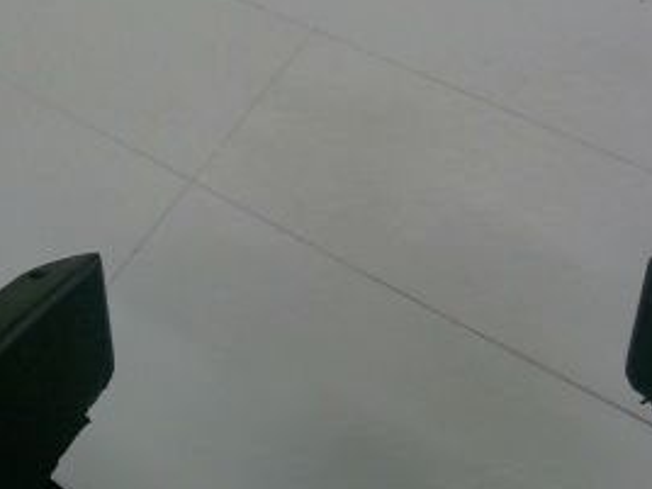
[request] Which is farther from the spot the photo was taken from, the point at (633, 103) or the point at (558, 353)?
[reply] point at (633, 103)
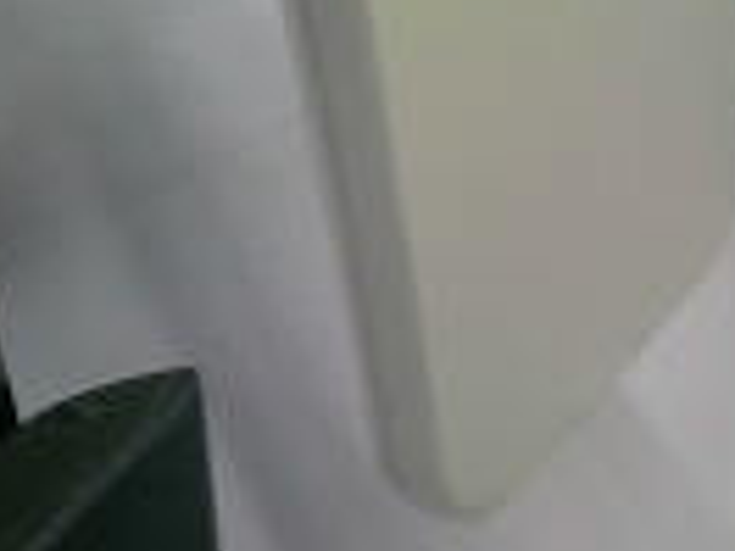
[request] Which is farther from the spot the photo was taken from, the point at (253, 303) or the point at (8, 75)?
[reply] point at (8, 75)
